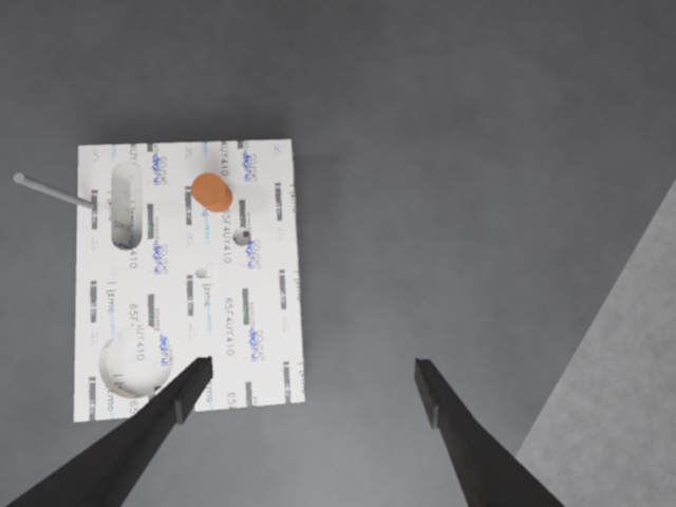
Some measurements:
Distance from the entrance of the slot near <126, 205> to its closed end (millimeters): 23
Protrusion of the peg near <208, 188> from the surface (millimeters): 20
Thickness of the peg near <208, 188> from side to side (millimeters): 20
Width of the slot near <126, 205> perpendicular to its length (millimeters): 19
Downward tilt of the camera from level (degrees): 82
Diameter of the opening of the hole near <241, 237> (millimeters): 12
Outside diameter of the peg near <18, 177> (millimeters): 5
